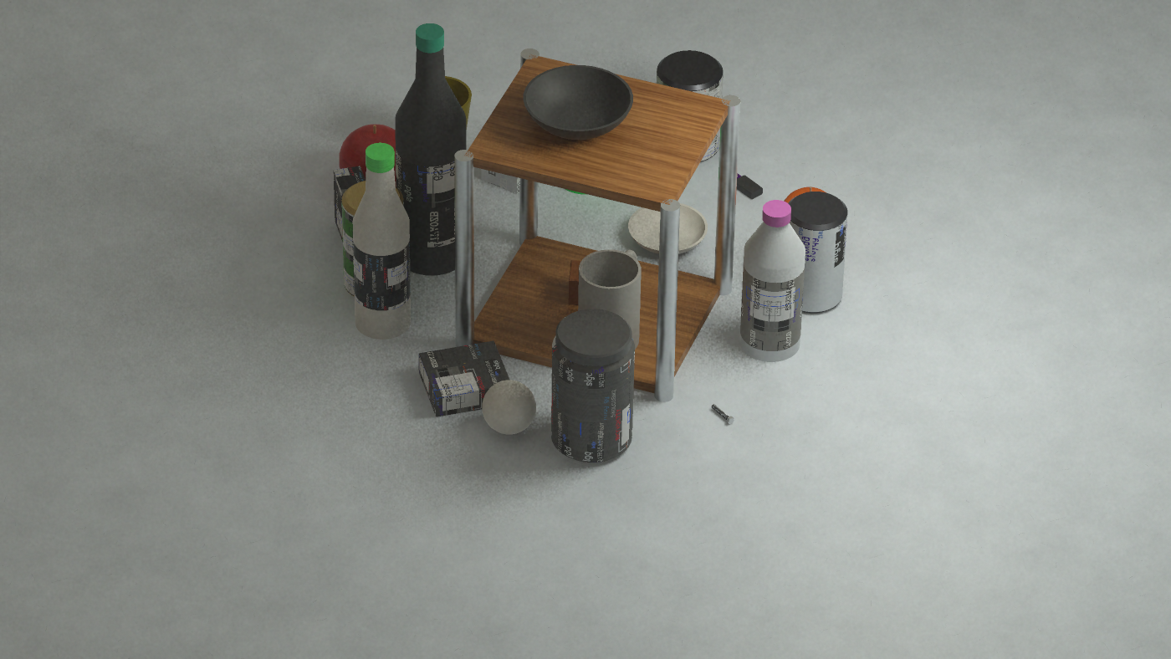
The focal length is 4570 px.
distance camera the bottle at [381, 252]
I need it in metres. 4.82 m
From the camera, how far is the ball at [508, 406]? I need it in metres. 4.74 m
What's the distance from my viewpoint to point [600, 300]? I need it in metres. 4.81 m
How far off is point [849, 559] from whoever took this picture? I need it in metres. 4.64 m
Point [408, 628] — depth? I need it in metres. 4.55 m
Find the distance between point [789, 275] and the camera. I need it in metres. 4.80 m
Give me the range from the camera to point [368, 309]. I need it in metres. 4.87 m
